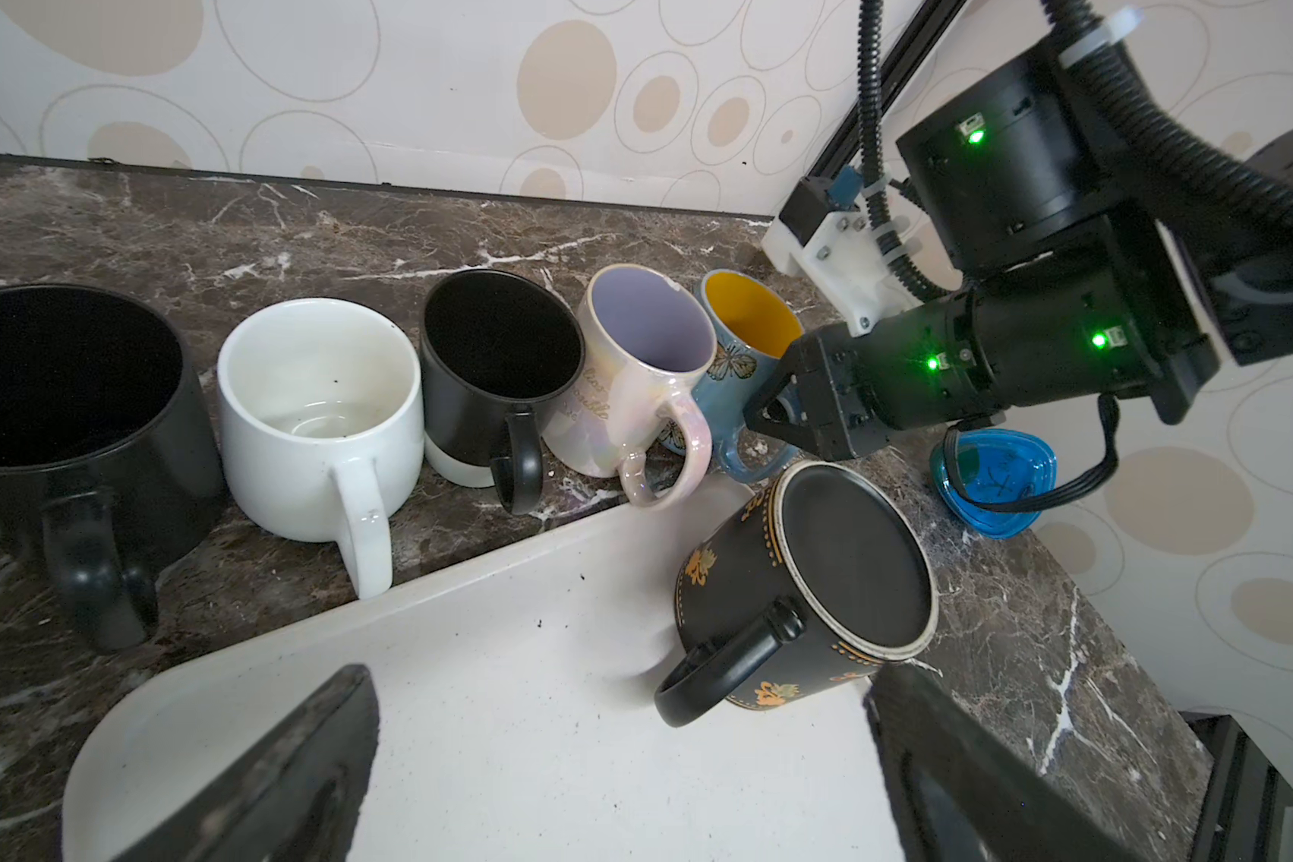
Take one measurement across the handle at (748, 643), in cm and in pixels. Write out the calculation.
Actual size ≈ 8.4 cm
Edge pixels: (658, 711), (798, 607)
Size in pixels = √((798 − 658)² + (711 − 607)²) = 174 px
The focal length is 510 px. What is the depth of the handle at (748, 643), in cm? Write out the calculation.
Depth = focal length × actual size ÷ size in pixels = 510 × 8.4 ÷ 174 = 24.6 cm
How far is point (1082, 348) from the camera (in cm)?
19.1
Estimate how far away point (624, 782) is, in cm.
26.5
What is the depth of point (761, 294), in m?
0.388
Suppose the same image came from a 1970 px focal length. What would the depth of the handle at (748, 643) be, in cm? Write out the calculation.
Depth = focal length × actual size ÷ size in pixels = 1970 × 8.4 ÷ 174 = 95.1 cm
